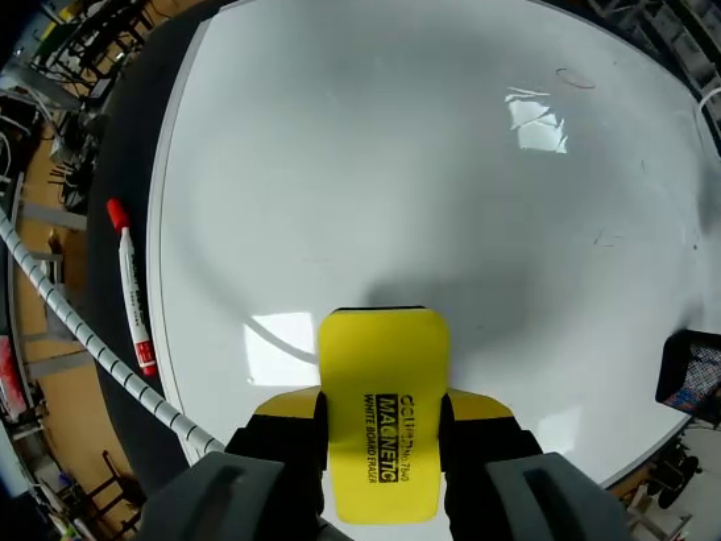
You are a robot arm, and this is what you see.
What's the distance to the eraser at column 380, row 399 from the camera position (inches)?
3.6

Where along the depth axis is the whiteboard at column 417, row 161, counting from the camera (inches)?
6.4

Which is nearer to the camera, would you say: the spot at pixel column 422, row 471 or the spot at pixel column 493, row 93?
spot at pixel column 422, row 471

